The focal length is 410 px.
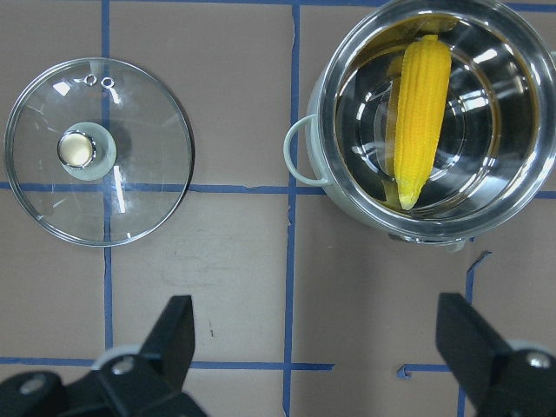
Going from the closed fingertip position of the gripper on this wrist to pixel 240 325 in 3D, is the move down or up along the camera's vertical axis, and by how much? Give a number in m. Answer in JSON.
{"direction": "down", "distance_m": 0.118}

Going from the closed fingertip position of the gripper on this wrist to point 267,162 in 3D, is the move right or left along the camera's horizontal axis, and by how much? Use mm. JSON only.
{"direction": "left", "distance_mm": 35}

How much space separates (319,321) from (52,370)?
362 millimetres

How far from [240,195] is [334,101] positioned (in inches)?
7.62

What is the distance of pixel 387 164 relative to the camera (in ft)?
1.583

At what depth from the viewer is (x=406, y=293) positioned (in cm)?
53.9

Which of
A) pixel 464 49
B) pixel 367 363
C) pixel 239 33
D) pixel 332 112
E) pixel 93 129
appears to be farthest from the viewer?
pixel 367 363

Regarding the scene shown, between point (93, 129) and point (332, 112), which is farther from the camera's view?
point (93, 129)

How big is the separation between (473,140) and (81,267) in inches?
20.17

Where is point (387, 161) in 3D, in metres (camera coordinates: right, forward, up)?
(0.121, 0.481, 0.054)

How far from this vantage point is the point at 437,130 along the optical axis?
0.437m

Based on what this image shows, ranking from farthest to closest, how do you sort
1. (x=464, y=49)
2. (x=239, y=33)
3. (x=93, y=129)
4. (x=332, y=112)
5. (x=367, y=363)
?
1. (x=367, y=363)
2. (x=239, y=33)
3. (x=93, y=129)
4. (x=464, y=49)
5. (x=332, y=112)

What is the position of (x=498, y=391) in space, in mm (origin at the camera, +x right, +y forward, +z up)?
(44, 84, -38)

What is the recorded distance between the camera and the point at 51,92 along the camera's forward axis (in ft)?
1.661

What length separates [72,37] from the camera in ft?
1.666

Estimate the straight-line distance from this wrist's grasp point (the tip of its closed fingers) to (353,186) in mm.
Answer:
250

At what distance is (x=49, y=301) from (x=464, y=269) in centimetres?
54.9

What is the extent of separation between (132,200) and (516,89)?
1.512ft

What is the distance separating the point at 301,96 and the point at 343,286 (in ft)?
0.827

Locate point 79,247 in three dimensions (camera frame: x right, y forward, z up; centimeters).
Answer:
(-26.8, 52.9, -5.2)

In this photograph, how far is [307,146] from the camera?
17.05 inches

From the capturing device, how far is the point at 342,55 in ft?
1.253

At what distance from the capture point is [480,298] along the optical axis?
21.28 inches

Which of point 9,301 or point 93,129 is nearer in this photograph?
point 93,129

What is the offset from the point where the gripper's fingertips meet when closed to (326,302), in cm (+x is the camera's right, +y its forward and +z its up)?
(4.3, 37.9, -8.8)

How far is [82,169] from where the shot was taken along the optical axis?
0.471 meters
